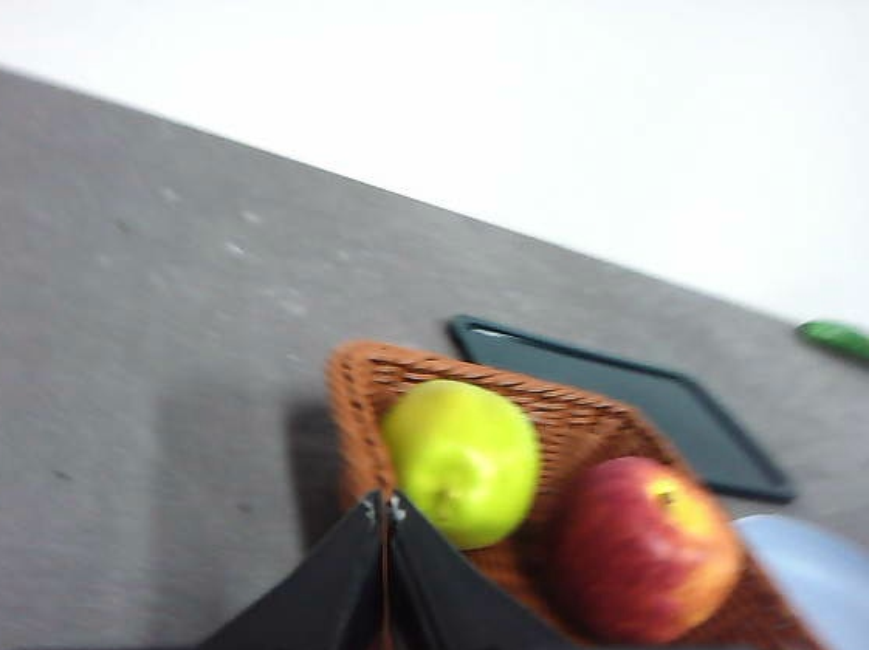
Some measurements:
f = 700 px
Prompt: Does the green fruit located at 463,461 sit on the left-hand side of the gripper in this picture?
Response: no

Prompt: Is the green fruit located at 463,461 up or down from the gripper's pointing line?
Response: down

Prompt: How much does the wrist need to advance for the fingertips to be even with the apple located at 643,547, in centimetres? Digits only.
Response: 11.3

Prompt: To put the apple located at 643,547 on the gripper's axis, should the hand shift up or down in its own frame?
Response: down

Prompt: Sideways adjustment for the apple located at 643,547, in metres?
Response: right by 0.098

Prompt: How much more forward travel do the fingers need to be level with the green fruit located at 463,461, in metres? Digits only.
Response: 0.119

